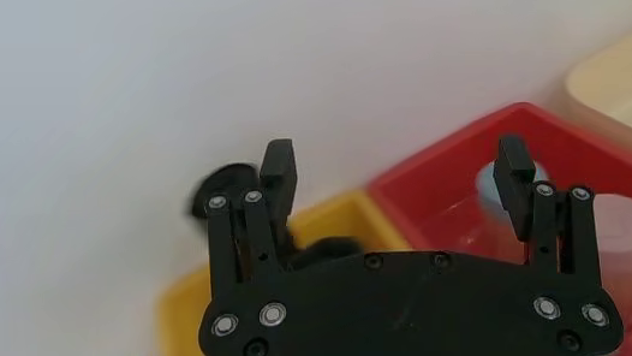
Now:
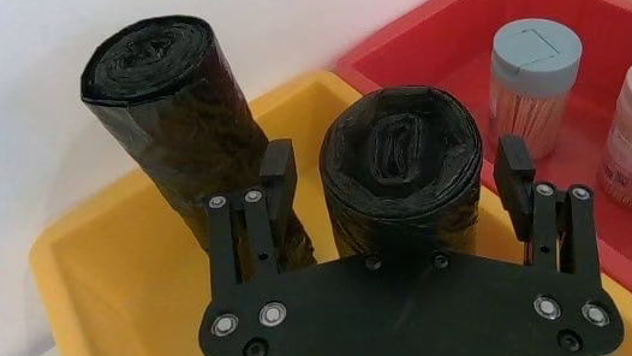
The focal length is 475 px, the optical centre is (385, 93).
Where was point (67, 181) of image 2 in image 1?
[181, 259]
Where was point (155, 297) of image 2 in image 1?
hidden
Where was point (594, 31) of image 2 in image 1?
[581, 166]
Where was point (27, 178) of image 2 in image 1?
[158, 255]
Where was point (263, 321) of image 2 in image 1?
on the gripper
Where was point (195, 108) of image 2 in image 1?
hidden
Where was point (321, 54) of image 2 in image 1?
[359, 178]
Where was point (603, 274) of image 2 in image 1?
out of view
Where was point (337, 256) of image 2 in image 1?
hidden
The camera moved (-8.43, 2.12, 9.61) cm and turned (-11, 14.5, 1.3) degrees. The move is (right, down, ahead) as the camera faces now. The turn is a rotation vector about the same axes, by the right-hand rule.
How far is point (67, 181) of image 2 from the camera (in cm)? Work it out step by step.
Same point in image 1: (181, 259)
Lens distortion: small
Without the rotation = (181, 259) rotated by (11, -14.5, -1.3) degrees = (37, 185)
Shift in x = 37 - 67 = -30 px
Pixels from centre = 37 - 385 = -348 px
Depth = (focal length * move right - pixels from centre * move ahead) / shift = (475 * (-8.43) - (-348) * 9.61) / (-30) = (-4004.25 - (-3344.28)) / (-30) = -659.97 / (-30) = 22.0 cm
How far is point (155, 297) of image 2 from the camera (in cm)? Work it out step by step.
Same point in image 1: hidden, so can't triangulate
Depth by eye ~ 25.7 cm
